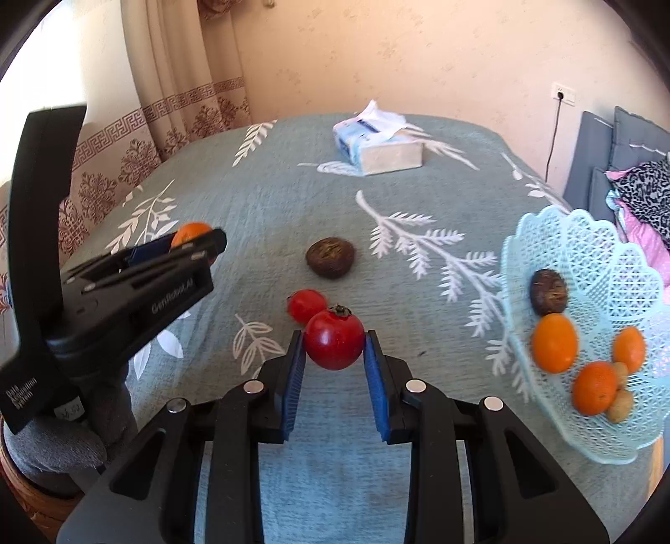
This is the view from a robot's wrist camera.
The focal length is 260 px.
Input: Does the dark brown fruit @ 329,257 measure less than 2 inches from side to side?
Output: Yes
Input: 0.61 inches: is the red tomato @ 333,340 wider than that?
Output: Yes
Input: What's the depth of the dark brown fruit @ 329,257 in this frame (inches)?
Output: 8.2 inches
Input: How far from the dark brown fruit @ 329,257 is the red tomato @ 333,340 (inches)?
Output: 4.1 inches
